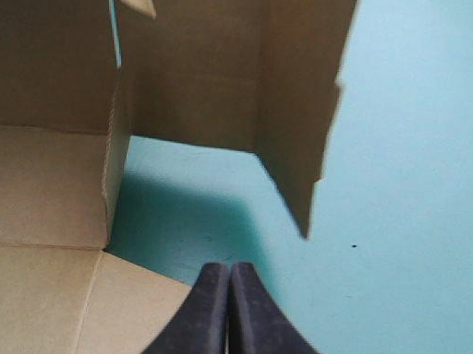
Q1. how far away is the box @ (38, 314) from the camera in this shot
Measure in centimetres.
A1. about 30.1 centimeters

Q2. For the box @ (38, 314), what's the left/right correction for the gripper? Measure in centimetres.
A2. left by 12.3 centimeters

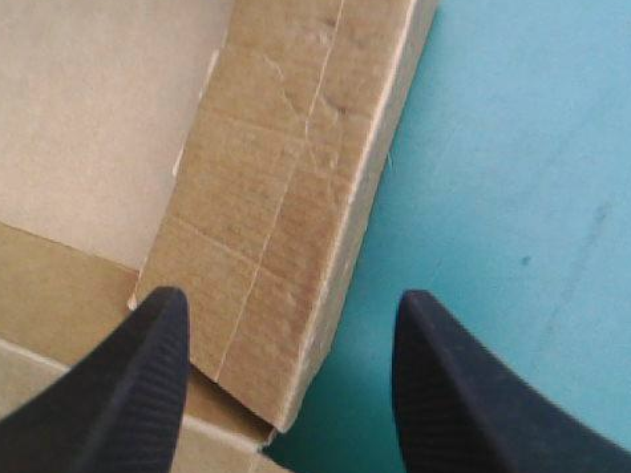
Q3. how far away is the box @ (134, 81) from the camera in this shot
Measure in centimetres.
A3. about 33.5 centimeters

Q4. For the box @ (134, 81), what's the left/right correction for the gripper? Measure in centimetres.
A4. left by 7.7 centimeters

